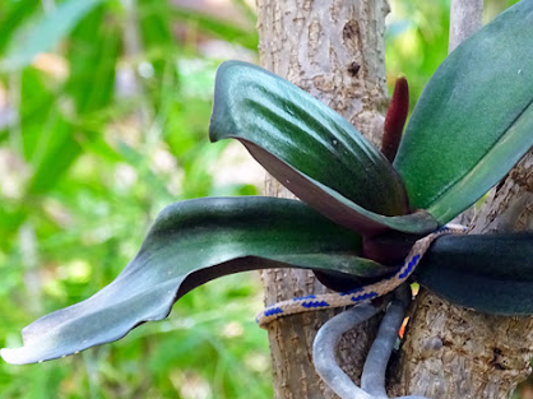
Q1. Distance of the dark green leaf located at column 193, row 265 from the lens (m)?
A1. 0.428m.

